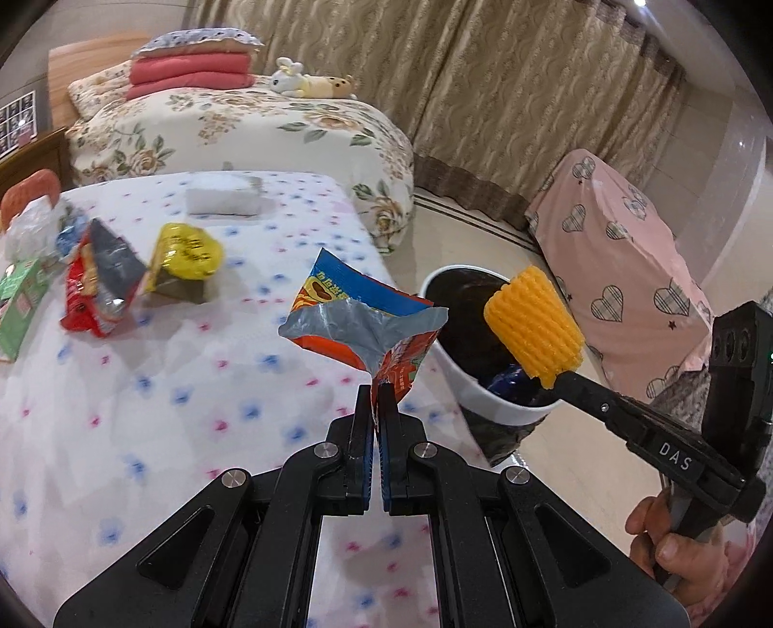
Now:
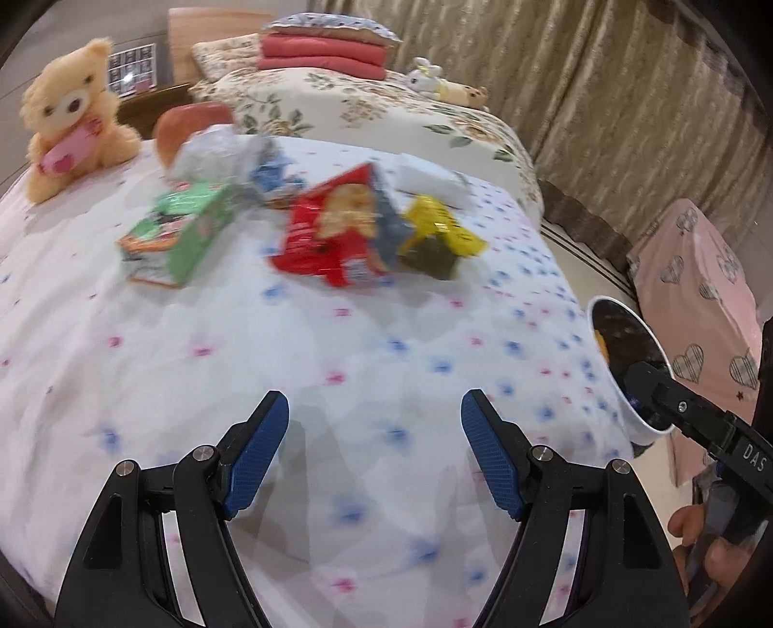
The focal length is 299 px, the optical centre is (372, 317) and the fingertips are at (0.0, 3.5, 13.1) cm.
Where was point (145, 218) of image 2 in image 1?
out of view
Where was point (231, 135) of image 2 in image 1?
[42, 208]
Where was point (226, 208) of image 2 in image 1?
[40, 281]
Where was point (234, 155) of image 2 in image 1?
[42, 228]
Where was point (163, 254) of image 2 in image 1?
out of view
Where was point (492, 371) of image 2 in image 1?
[235, 394]
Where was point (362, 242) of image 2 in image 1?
[92, 300]
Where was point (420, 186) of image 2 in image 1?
[210, 203]
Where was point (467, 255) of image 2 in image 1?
[202, 275]
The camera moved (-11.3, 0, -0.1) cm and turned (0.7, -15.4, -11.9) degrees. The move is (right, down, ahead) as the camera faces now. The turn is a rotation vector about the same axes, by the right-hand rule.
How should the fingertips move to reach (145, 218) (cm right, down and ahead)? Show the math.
In image 1: out of view, so can't triangulate
Depth by eye ≈ 14.8 cm
Right of the camera ≈ -15.2 cm
Down from the camera ≈ -6.6 cm
Offset = (right, down, depth) − fingertips = (-15.2, -6.6, 14.8) − (0.0, 3.5, 13.1) = (-15.2, -10.1, 1.7) cm
Between the fingers? no
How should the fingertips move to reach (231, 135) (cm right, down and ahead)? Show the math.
In image 1: (42, 208)
Lens distortion: too large to triangulate
Depth by eye ≈ 19.7 cm
Right of the camera ≈ -11.9 cm
Down from the camera ≈ -15.4 cm
Offset = (right, down, depth) − fingertips = (-11.9, -15.4, 19.7) − (0.0, 3.5, 13.1) = (-11.9, -18.9, 6.6) cm
Between the fingers? no
